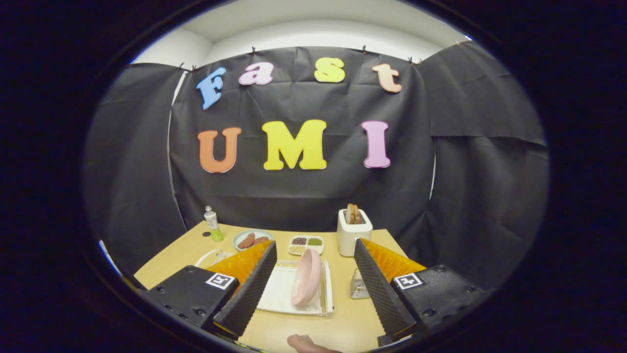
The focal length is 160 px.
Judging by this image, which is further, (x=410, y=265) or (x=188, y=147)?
(x=188, y=147)

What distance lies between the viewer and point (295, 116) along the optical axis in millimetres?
765

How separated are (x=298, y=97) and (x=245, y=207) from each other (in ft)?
2.51

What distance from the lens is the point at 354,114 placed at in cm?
77.6

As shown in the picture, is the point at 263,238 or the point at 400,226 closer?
the point at 263,238

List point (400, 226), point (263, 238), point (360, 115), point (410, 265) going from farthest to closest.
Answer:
point (400, 226)
point (360, 115)
point (263, 238)
point (410, 265)

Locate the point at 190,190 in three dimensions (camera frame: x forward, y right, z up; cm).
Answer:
(78.4, -83.8, -7.1)

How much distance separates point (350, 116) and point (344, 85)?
231 millimetres

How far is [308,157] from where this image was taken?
812mm

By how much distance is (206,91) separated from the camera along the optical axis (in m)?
0.67

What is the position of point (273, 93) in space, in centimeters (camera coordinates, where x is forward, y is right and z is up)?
(72.8, -25.1, 55.9)

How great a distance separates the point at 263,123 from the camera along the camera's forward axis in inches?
30.04

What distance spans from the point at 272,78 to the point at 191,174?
2.765 ft

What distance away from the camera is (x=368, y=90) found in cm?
74.4

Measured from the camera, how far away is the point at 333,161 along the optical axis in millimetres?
819

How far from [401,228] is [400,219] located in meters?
0.08

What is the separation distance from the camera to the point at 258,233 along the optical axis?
2.325 ft

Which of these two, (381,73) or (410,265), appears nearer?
(410,265)

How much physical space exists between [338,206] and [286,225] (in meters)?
0.32

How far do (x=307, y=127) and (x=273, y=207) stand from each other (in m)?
0.53

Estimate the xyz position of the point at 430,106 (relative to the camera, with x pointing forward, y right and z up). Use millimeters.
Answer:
(732, 755, 573)

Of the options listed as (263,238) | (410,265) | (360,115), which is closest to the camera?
(410,265)

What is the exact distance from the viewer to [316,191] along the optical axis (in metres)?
0.84
